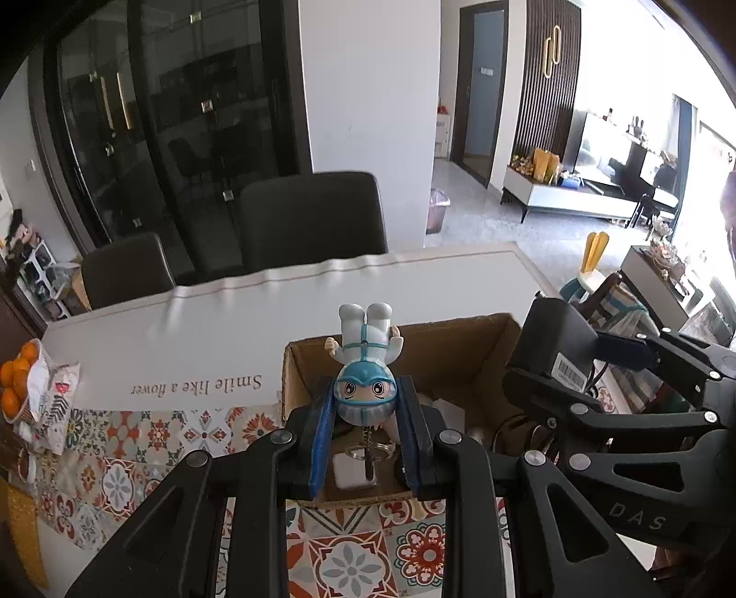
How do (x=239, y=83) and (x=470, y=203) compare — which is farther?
(x=470, y=203)

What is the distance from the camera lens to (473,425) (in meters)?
0.332

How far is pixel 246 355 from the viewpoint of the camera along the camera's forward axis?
428mm

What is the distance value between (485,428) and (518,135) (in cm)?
254.4

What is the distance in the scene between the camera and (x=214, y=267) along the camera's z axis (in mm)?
1559

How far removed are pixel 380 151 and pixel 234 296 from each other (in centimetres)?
103.2

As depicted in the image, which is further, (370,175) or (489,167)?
(489,167)

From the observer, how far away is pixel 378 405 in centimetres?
10.2

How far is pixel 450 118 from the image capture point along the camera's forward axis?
2.757 metres

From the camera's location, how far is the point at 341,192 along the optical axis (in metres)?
0.661

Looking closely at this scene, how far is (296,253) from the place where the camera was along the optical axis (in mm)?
708

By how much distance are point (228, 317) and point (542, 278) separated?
2.143 ft

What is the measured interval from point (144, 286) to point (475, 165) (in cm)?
349.6

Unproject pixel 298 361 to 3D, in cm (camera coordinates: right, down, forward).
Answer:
(-6.6, 4.8, 27.2)

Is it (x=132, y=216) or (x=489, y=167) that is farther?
(x=489, y=167)

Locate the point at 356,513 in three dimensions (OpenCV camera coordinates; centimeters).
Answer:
(-1.0, 23.7, 27.4)

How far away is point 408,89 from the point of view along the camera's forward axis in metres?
0.953
